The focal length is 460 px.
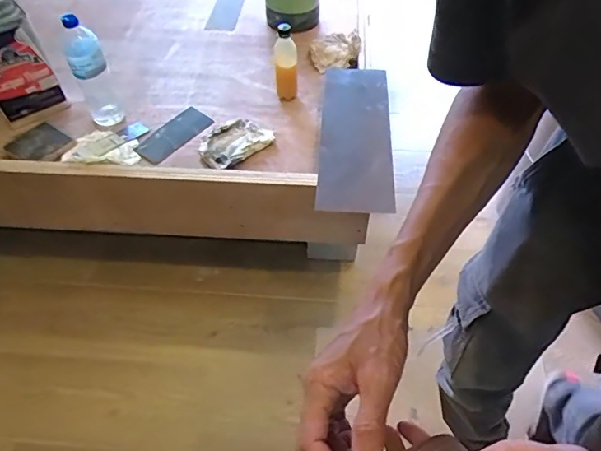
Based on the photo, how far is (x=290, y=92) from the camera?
3.937ft

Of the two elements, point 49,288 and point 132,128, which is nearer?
point 132,128

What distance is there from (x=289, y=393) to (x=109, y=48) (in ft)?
3.30

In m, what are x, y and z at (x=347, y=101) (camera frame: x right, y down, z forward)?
(0.116, -0.301, 1.121)

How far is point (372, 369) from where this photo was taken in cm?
31.7

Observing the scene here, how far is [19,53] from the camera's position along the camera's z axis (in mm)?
985

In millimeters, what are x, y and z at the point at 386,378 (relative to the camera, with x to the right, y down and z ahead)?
(59, 104, 313)

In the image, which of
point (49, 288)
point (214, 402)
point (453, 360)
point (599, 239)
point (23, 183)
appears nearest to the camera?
point (599, 239)

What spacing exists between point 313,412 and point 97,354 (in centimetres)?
99.2

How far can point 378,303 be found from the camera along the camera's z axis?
13.76 inches

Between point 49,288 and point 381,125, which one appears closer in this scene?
point 381,125

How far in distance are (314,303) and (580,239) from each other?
2.743ft

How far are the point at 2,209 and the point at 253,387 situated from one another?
0.70 m

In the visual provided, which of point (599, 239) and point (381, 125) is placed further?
point (381, 125)

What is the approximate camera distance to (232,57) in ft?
4.24

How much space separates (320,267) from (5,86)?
34.35 inches

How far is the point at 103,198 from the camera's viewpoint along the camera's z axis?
40.47 inches

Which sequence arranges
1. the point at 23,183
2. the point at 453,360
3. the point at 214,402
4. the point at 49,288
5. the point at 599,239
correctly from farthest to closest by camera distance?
the point at 49,288 > the point at 214,402 > the point at 23,183 > the point at 453,360 > the point at 599,239

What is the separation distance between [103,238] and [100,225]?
221 millimetres

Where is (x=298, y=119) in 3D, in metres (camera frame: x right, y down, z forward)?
(-0.005, -0.265, 1.159)

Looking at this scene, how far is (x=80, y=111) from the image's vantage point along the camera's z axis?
1.10 meters

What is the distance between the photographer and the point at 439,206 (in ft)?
1.25

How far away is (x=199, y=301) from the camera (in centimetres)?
123.8
